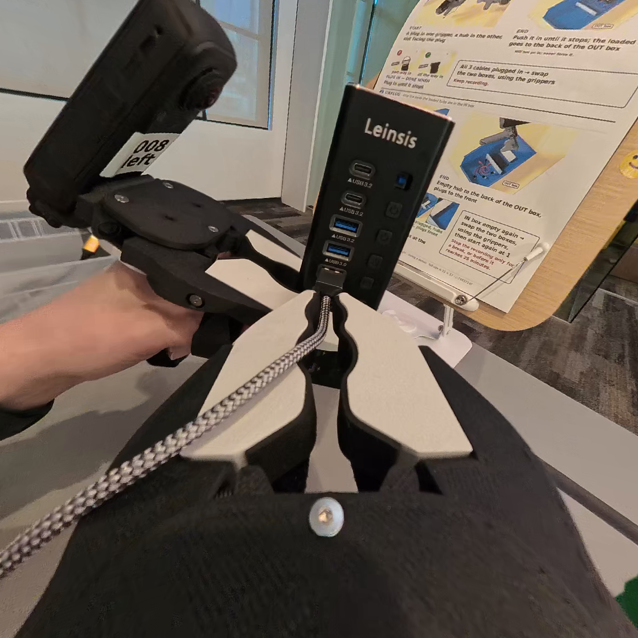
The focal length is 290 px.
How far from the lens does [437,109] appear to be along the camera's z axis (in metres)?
0.335

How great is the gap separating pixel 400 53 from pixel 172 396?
0.479 metres

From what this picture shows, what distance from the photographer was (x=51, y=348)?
15.7cm

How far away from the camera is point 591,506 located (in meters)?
0.294

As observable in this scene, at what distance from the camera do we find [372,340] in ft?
0.317

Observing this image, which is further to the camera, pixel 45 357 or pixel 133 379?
pixel 133 379

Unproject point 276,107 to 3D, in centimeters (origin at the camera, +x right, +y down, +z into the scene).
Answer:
(-43.5, -218.9, 301.0)

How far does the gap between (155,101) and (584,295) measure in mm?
2912

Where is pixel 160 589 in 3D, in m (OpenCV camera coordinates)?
(-0.023, 0.039, 0.044)

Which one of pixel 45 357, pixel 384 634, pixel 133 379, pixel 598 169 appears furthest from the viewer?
pixel 133 379

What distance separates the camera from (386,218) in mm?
141

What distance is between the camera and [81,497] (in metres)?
0.057

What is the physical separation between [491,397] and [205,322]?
39.9 cm

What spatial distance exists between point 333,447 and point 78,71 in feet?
9.813

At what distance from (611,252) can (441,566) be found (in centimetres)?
301.0

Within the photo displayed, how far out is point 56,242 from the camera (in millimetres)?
463

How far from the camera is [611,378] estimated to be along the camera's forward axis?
1.698m

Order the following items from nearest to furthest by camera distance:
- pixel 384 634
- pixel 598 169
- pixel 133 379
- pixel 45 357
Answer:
1. pixel 384 634
2. pixel 45 357
3. pixel 598 169
4. pixel 133 379

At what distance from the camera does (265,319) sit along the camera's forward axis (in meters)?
0.108

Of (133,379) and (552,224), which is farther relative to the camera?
(133,379)

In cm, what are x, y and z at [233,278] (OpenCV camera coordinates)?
(-4.2, -2.0, 14.9)

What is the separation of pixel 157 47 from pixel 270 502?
15.1cm
